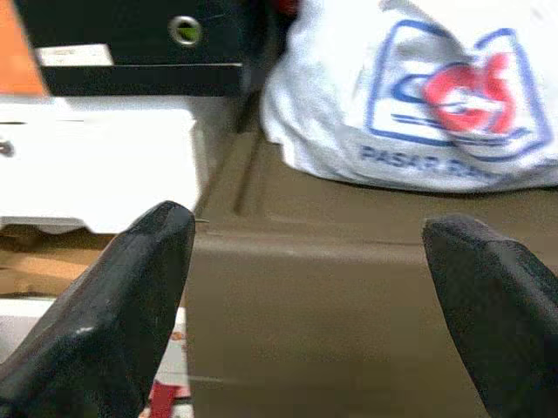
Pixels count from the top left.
Does the spot at 110,47 lie beyond 700 mm of the camera?
=> No.
Which sits further from the lens, the spot at 95,94 or the spot at 472,324? Reply in plain English.
=> The spot at 95,94 is further away.
What's the range from the camera to the spot at 427,250? Reply in plain English.
=> The depth is 102 mm.
From where this photo was taken, how far away is the spot at 281,122? Reply in plain English.
=> About 410 mm from the camera.
Quick sanity check: the spot at 97,101 more than 940 mm out from the camera?
=> No.
Could you work out the distance between the spot at 472,324 and the spot at 97,101? Reply in plain English.
=> Roughly 410 mm in a straight line.
How far does the spot at 217,82 lie from the point of view of this shot? Reply in plain English.
=> Somewhere near 347 mm.
